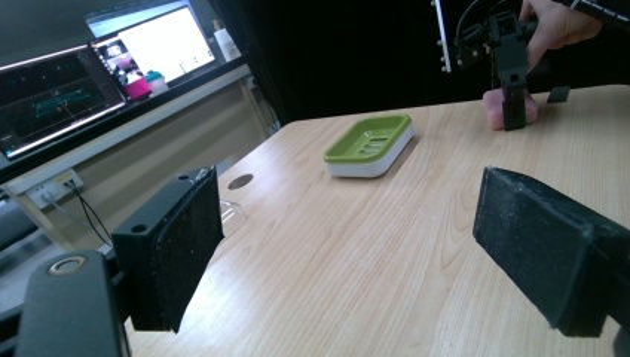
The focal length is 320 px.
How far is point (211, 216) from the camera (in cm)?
9.3
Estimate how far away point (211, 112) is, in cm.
203.5
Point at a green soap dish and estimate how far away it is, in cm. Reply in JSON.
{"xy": [357, 158], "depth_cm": 41.3}
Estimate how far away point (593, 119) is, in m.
0.363
